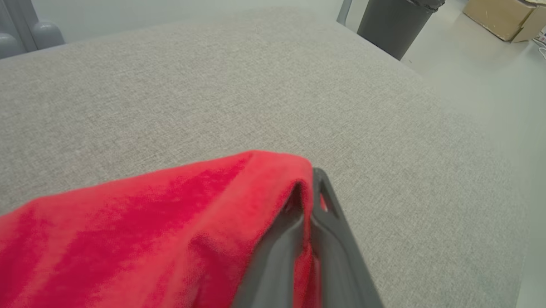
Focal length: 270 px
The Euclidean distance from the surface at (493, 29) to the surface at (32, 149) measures 2.520 metres.
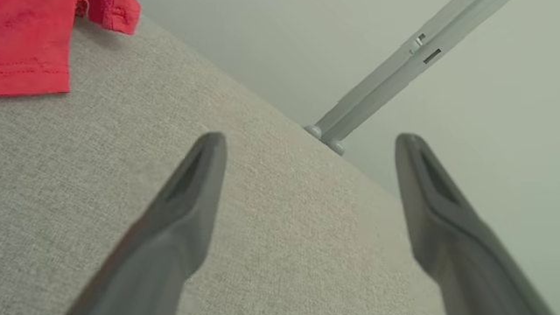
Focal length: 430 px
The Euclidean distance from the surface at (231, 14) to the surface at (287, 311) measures 0.536 metres.
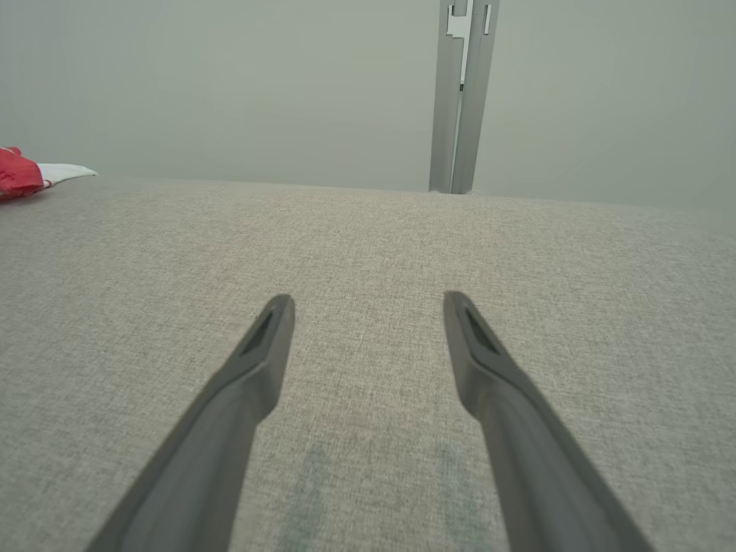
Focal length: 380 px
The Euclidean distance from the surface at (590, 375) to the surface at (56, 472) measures 0.222 metres.
